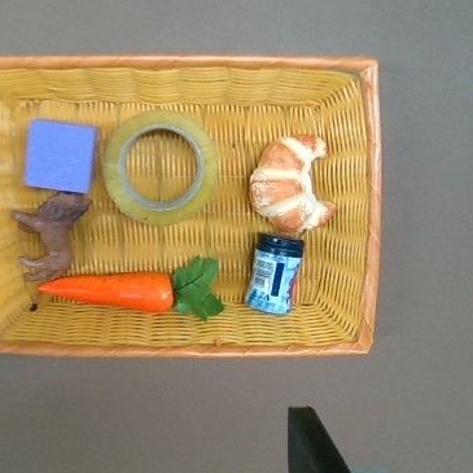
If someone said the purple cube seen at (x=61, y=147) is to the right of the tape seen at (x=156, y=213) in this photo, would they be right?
No.
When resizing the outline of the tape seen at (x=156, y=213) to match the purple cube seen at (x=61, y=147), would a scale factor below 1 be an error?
No.
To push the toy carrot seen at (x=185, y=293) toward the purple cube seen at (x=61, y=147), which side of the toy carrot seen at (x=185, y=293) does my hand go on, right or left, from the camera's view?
Right.
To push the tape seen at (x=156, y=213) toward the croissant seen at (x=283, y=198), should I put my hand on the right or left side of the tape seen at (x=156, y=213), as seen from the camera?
Left.
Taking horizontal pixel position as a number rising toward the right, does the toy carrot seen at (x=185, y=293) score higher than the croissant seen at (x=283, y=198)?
No.
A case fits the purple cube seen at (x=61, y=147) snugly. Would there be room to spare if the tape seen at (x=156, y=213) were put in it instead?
No.
